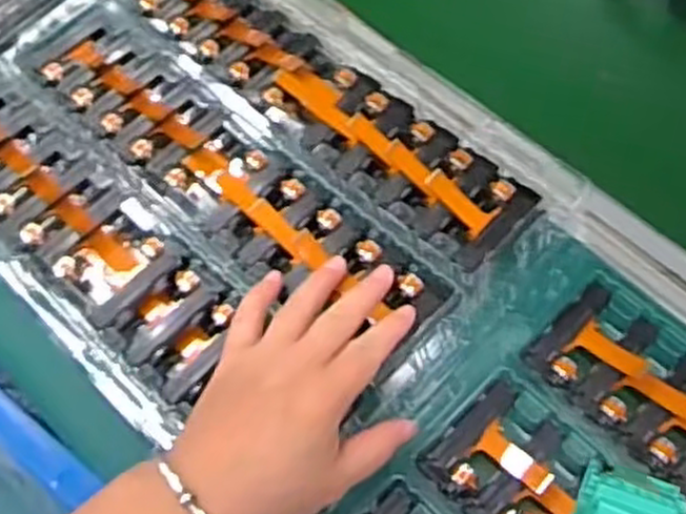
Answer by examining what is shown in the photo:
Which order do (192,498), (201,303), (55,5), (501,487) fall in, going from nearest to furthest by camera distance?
(192,498)
(501,487)
(201,303)
(55,5)

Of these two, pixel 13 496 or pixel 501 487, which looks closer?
pixel 501 487

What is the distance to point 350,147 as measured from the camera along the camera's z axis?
51.8cm

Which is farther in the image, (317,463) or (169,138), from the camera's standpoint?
(169,138)

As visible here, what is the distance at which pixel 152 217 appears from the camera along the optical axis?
517mm

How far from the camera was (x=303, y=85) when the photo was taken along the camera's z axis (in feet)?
1.789

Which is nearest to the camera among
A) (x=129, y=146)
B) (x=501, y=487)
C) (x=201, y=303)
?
(x=501, y=487)

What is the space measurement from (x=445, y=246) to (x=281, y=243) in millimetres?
97

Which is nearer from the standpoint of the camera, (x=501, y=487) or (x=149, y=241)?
(x=501, y=487)

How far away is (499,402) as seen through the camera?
1.473 feet

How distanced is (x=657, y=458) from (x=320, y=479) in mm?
177

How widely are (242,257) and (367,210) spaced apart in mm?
79

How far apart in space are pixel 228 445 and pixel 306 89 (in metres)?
0.254

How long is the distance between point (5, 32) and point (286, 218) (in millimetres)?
267

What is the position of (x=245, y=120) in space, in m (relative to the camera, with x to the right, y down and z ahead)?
(-0.063, -0.090, 0.541)

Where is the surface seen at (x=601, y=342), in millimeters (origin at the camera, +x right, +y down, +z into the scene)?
(147, 49, 455)

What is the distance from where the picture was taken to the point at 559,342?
46.2 cm

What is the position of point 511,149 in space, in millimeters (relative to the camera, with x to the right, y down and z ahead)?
(109, -69, 515)

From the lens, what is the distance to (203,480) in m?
0.377

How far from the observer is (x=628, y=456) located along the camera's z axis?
42.4 centimetres

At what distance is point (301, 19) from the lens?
1.891ft

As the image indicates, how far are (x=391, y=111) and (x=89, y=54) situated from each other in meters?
0.223

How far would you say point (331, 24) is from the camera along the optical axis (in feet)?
1.882
